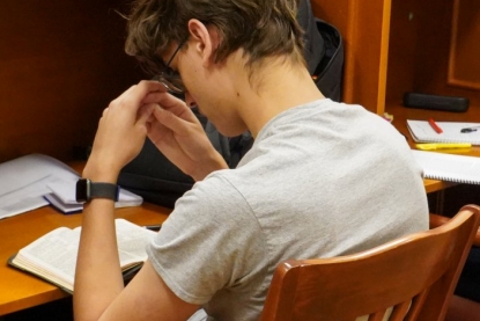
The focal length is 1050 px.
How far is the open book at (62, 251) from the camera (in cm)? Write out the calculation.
Edges: (19, 269), (154, 231)
Physical size across the line of sight ≈ 23.5 cm
Size in the image = √((154 − 19)² + (269 − 231)²) = 140 px
Depth = focal length × physical size ÷ size in the image = 1050 × 23.5 ÷ 140 = 176.2 cm
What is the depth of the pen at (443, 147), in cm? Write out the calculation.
Edges: (415, 146), (471, 146)
Physical size across the line of sight ≈ 13.1 cm
Size in the image = 471 − 415 = 56 px
Depth = focal length × physical size ÷ size in the image = 1050 × 13.1 ÷ 56 = 245.6 cm
